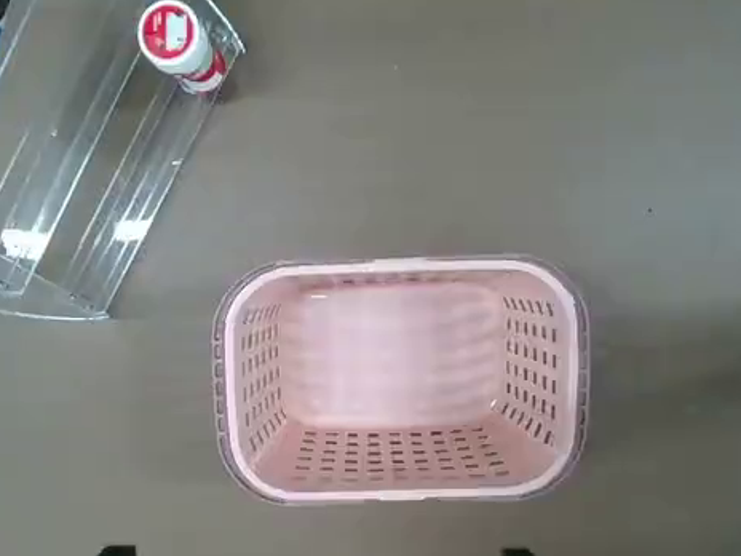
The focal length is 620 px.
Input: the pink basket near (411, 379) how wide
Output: Probably around 19.8 centimeters.
